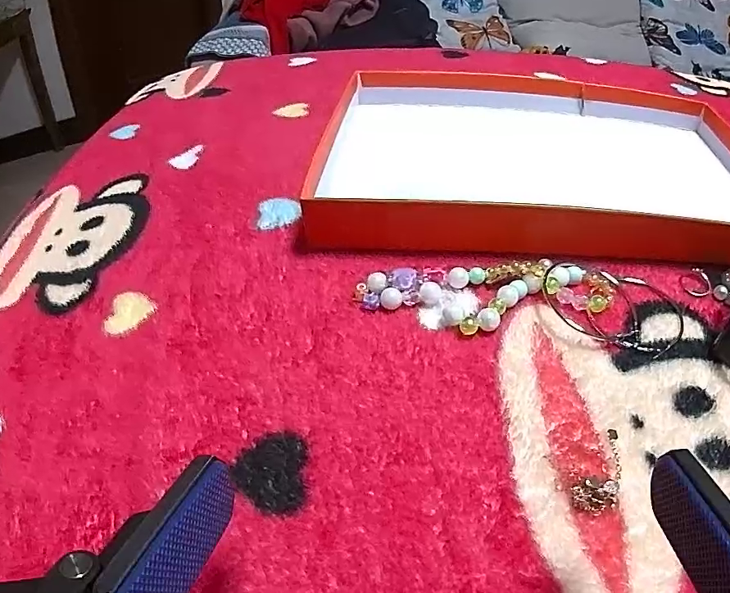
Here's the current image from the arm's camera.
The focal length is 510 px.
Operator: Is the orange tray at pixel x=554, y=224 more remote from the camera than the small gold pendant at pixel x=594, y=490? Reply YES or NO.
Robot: YES
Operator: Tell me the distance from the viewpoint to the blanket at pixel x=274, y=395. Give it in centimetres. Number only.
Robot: 19.9
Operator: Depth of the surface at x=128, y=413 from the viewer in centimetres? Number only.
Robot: 19.7
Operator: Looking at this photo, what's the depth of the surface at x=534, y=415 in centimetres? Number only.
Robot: 18.0
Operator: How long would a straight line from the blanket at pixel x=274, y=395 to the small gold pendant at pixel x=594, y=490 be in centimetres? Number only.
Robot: 12.7
